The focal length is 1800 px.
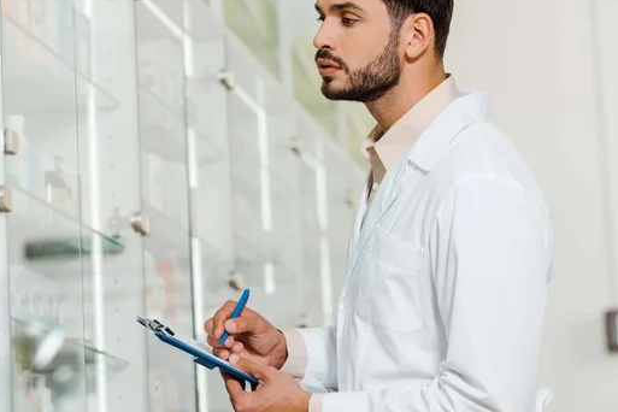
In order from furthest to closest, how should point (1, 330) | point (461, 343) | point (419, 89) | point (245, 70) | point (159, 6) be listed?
point (245, 70), point (159, 6), point (1, 330), point (419, 89), point (461, 343)

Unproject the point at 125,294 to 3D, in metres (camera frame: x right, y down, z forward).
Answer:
(-0.41, 0.20, 4.03)

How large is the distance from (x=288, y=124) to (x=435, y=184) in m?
3.45

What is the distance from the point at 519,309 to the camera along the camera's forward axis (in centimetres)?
233

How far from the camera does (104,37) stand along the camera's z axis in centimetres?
406

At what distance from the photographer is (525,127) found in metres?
7.65

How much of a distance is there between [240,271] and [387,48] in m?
2.45

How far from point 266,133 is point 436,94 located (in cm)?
293

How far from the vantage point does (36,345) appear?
3.42m

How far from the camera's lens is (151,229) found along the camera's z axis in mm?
4266

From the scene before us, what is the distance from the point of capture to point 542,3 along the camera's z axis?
7.76 m

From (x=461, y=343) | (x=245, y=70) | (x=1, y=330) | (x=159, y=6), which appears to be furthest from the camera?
(x=245, y=70)

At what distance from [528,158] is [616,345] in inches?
34.0

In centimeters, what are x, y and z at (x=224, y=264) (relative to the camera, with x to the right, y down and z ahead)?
(-23, 16, 495)

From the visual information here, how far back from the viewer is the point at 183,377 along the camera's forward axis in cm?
451

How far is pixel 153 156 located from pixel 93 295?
64 cm

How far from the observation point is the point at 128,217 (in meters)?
4.09

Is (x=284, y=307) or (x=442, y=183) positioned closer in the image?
(x=442, y=183)

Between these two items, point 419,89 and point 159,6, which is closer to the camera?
point 419,89

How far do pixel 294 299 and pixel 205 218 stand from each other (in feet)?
3.32

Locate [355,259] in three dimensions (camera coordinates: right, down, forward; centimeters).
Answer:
(7, 8, 260)

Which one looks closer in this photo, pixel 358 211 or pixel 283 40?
pixel 358 211

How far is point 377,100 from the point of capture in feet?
8.96
